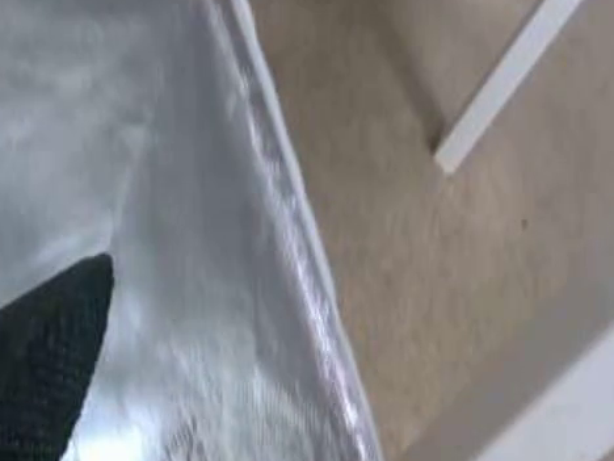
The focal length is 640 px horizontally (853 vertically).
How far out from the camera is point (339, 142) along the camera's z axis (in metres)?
0.73

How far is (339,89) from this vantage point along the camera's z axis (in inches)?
30.71

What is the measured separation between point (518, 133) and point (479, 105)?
10.46 inches

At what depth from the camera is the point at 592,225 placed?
97.3 cm

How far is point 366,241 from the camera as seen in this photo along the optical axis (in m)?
0.66

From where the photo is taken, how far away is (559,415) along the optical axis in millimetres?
213

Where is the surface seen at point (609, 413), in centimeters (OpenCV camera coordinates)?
(9.9, 4.5, 20.7)

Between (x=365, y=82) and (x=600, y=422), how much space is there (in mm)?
644

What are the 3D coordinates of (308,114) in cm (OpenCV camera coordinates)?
(0.2, -9.6, 72.2)

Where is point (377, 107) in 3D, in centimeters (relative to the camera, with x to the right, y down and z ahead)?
(8.8, -11.5, 80.7)

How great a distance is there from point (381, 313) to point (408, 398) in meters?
0.07

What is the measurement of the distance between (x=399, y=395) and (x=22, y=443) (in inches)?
20.22

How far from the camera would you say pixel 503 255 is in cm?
79.1

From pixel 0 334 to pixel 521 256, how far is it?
2.581 feet

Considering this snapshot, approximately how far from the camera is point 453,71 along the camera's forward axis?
97.3 cm

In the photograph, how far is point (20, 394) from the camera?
8.5cm

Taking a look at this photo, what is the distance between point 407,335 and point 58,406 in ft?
1.79

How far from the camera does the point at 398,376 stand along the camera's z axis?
1.925 feet
